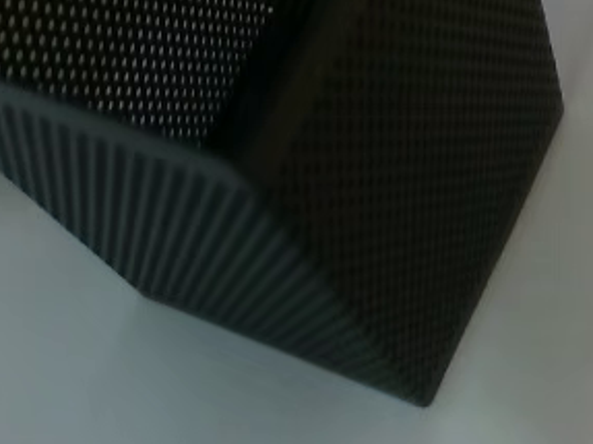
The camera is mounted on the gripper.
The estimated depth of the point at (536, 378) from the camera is 24.0 centimeters.
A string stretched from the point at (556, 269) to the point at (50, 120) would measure 11.8 centimeters.
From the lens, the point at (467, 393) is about 24.3 centimeters away.
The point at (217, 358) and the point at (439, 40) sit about 10.2 centimeters from each other.
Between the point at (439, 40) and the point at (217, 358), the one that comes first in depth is the point at (439, 40).
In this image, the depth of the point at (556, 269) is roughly 24.8 centimeters.
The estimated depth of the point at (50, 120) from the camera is 16.9 centimeters.
